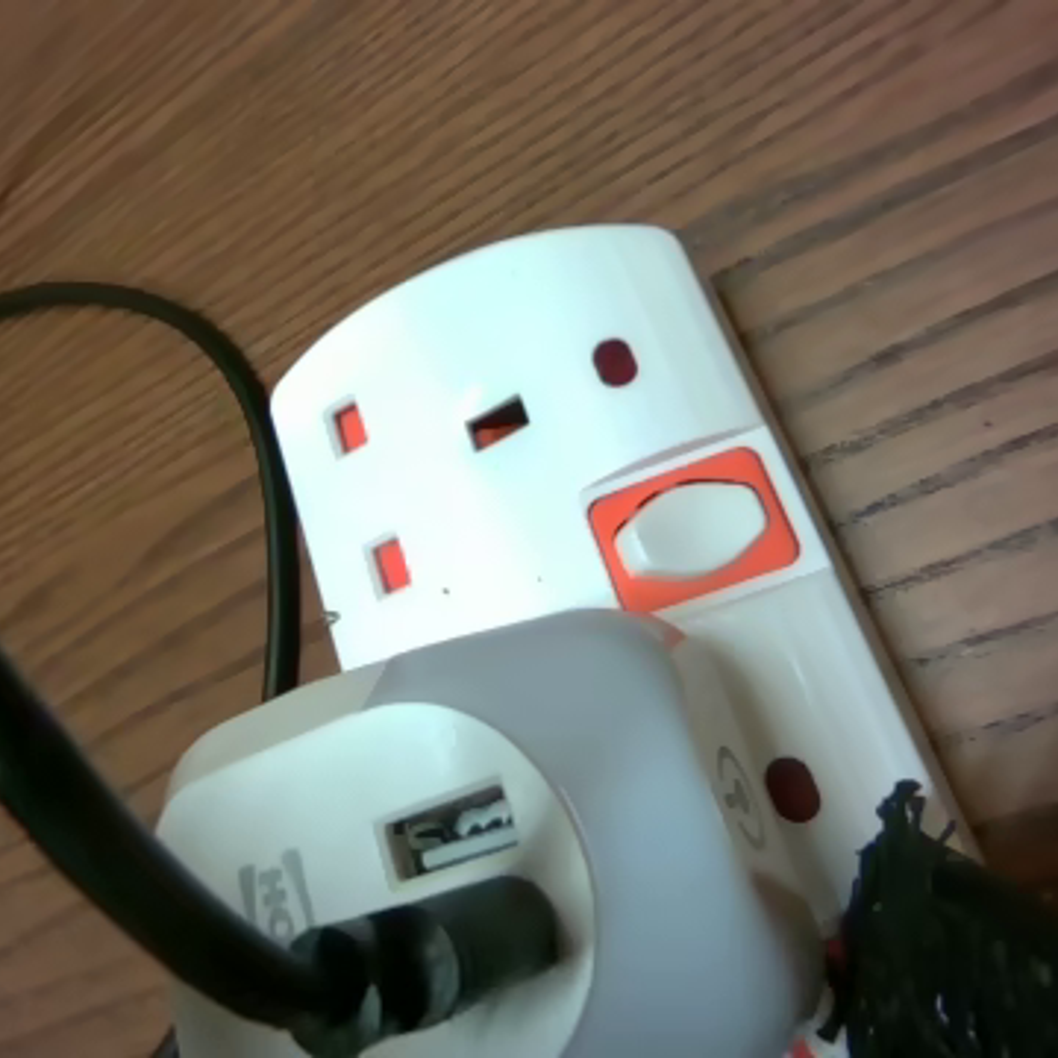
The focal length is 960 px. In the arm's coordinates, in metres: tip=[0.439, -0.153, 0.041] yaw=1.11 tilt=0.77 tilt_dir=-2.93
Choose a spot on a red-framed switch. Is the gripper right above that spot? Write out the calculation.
Red-framed switch: at (695, 536)
Where the gripper would land: (394, 874)
Gap right in the picture ≈ 0.023 m
Gap up in the picture ≈ 0.036 m
Picture right, in the arm's axes = (cos(yaw), sin(yaw)) = (cos(1.11), sin(1.11)) = (0.445, 0.896)
Picture up, in the arm's axes = (-sin(yaw), cos(yaw)) = (-0.896, 0.445)
Move = gap right * picture right + gap up * picture up = 0.023 * (0.445, 0.896) + 0.036 * (-0.896, 0.445) = (-0.022, 0.037) m
New position = tip + move = (0.439, -0.153) + (-0.022, 0.037) = (0.417, -0.116) m
Length of the move = sqrt((-0.022)^2 + 0.037^2) = 0.043 m
Lined up (within 0.02 m)? 0.043 >= 0.02, so no
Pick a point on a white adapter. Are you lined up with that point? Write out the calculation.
White adapter: at (436, 856)
Where the gripper would land: (394, 874)
Gap right in the picture ≈ 0.007 m
Gap up in the picture ≈ 0.004 m
Picture right, in the arm's axes = (cos(yaw), sin(yaw)) = (cos(1.11), sin(1.11)) = (0.445, 0.896)
Picture up, in the arm's axes = (-sin(yaw), cos(yaw)) = (-0.896, 0.445)
Move = gap right * picture right + gap up * picture up = 0.007 * (0.445, 0.896) + 0.004 * (-0.896, 0.445) = (0.000, 0.008) m
New position = tip + move = (0.439, -0.153) + (0.000, 0.008) = (0.439, -0.145) m
Length of the move = sqrt(0.000^2 + 0.008^2) = 0.008 m
Lined up (within 0.02 m)? 0.008 < 0.02, so yes
